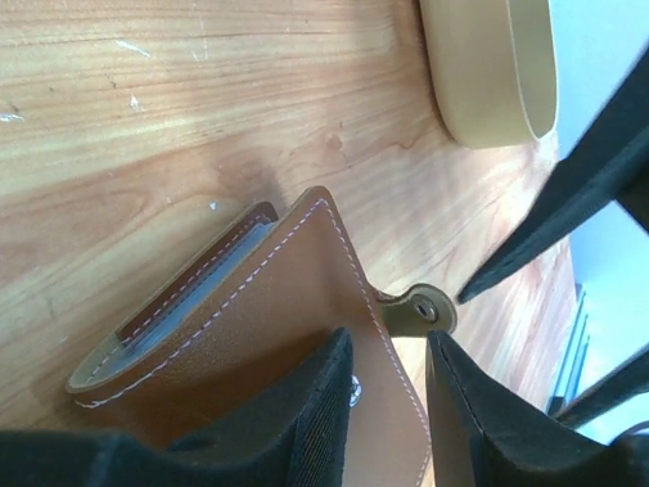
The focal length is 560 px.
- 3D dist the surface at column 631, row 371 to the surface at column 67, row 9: 0.146 m
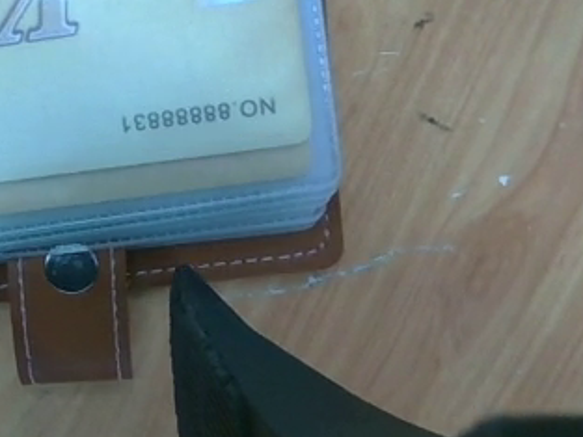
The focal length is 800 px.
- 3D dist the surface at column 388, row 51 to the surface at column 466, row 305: 0.052 m
